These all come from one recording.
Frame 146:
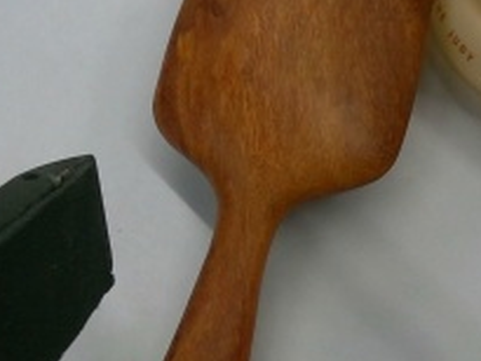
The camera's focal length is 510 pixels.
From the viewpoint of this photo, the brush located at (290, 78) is 15 cm away.
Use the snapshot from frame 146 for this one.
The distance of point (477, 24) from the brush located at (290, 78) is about 7 cm.
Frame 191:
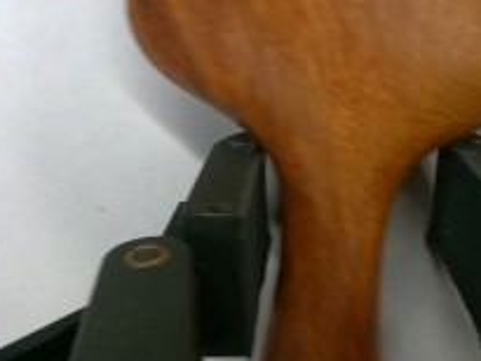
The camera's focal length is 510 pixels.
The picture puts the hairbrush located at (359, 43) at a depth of 8 cm.
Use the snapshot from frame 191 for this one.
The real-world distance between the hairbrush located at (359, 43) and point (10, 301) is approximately 9 cm.
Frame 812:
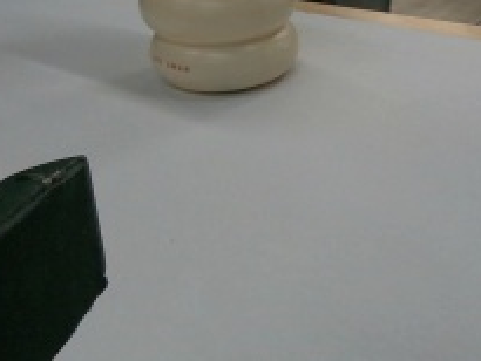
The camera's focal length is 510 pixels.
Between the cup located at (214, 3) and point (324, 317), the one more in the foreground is point (324, 317).
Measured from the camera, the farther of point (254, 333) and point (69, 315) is point (254, 333).
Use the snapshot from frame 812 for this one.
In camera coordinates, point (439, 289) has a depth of 18 cm.
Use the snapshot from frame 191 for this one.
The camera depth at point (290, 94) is 8 cm.
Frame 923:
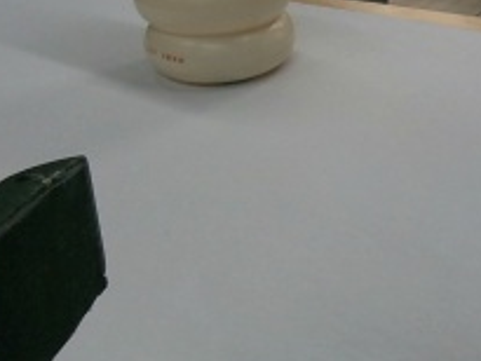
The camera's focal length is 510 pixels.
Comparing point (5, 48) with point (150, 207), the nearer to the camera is point (150, 207).
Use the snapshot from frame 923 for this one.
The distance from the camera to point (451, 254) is 19 cm.
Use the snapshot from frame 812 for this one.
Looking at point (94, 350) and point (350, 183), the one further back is point (350, 183).
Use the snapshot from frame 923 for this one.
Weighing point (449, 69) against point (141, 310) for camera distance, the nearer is point (141, 310).
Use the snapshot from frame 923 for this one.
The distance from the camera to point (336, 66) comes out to 35 cm.
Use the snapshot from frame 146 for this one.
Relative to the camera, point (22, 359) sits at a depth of 7 cm.
